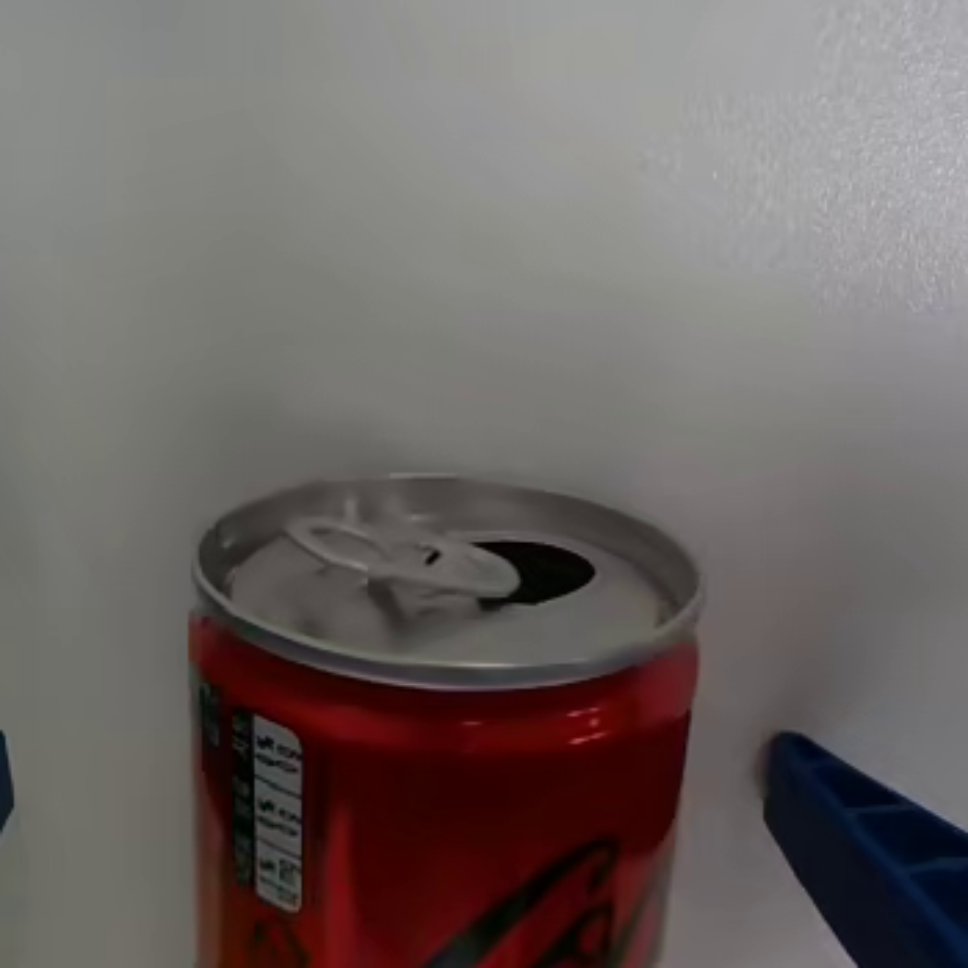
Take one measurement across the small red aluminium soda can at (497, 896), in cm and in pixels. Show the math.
Real size ≈ 4.8 cm
Edges: (197, 896), (667, 896)
Size in pixels = 667 - 197 = 470 px
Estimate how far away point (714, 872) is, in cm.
14.6
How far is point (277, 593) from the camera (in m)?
0.104
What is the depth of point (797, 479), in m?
0.130
